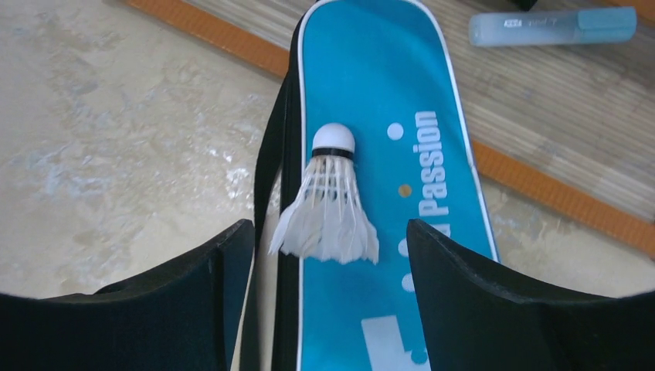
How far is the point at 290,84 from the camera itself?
226mm

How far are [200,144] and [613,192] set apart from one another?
322 mm

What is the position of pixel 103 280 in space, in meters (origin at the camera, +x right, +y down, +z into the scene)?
(-0.173, 0.067, 0.250)

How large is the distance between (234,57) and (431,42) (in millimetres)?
153

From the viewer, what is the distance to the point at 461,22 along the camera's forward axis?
260 millimetres

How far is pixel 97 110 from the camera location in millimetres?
263

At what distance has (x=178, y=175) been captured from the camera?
25.9 cm

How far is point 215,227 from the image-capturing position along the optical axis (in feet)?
0.837

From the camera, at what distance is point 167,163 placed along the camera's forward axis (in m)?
0.260

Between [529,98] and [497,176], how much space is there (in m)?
0.075

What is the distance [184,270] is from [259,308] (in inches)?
6.73

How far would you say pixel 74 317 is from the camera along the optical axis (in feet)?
0.155

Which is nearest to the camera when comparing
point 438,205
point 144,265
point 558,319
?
point 558,319

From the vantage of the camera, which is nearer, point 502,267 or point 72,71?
point 502,267

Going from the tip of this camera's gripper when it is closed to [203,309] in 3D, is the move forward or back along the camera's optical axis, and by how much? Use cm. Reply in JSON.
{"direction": "back", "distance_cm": 5.7}

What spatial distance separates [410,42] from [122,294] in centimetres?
21.3

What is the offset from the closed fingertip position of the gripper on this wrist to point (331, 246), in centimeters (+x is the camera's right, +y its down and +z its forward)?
(0.1, 1.3, 2.5)

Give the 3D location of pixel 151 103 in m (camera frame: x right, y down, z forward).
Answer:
(-0.145, -0.069, 0.264)

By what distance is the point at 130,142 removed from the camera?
10.27 inches

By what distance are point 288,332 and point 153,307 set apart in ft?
0.606

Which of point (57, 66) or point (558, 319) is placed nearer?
point (558, 319)

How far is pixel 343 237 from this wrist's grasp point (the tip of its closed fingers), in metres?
0.030

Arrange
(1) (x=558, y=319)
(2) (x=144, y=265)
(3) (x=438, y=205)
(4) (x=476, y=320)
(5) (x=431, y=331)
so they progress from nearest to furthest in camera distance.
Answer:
(1) (x=558, y=319)
(4) (x=476, y=320)
(5) (x=431, y=331)
(3) (x=438, y=205)
(2) (x=144, y=265)

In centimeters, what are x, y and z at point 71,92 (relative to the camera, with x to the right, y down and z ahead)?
(-20.9, -7.9, 26.4)

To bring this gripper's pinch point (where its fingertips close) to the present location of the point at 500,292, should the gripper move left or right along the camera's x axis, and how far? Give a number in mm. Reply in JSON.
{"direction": "right", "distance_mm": 37}

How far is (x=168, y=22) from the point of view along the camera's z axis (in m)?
0.250
